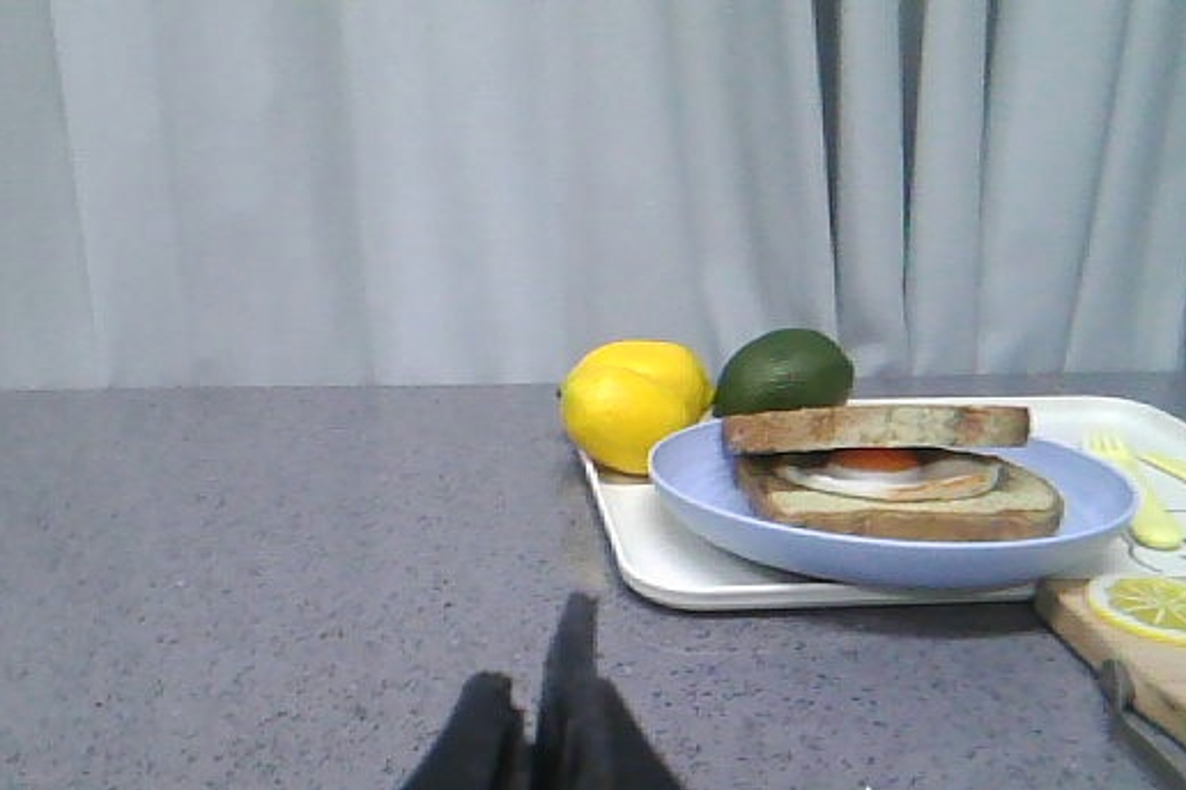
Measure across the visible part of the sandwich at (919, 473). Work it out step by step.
Actual span ≈ 14.8 cm
Edge pixels: (736, 473), (1035, 473)
Span in pixels = 1035 − 736 = 299 px
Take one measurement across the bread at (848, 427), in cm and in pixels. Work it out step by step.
Actual span ≈ 13.7 cm
Edge pixels: (722, 431), (1028, 422)
Span in pixels = √((1028 − 722)² + (431 − 422)²) = 306 px
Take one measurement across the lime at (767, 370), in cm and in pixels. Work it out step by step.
Actual span ≈ 7.8 cm
Edge pixels: (719, 375), (852, 363)
Span in pixels = √((852 − 719)² + (375 − 363)²) = 134 px
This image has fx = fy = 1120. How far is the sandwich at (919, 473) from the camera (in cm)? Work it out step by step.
Depth = focal length × actual span ÷ span in pixels = 1120 × 14.8 ÷ 299 = 55.4 cm
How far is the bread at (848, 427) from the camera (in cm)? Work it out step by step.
Depth = focal length × actual span ÷ span in pixels = 1120 × 13.7 ÷ 306 = 50.1 cm
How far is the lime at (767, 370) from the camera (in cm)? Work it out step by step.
Depth = focal length × actual span ÷ span in pixels = 1120 × 7.8 ÷ 134 = 65.2 cm
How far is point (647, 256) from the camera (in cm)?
79.2
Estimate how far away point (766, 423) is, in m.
0.51
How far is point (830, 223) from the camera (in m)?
0.79
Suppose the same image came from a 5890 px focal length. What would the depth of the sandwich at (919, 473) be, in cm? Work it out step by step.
Depth = focal length × actual span ÷ span in pixels = 5890 × 14.8 ÷ 299 = 291.5 cm
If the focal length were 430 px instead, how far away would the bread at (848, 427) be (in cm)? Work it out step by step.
Depth = focal length × actual span ÷ span in pixels = 430 × 13.7 ÷ 306 = 19.3 cm
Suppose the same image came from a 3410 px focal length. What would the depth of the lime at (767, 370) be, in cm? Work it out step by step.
Depth = focal length × actual span ÷ span in pixels = 3410 × 7.8 ÷ 134 = 198.5 cm
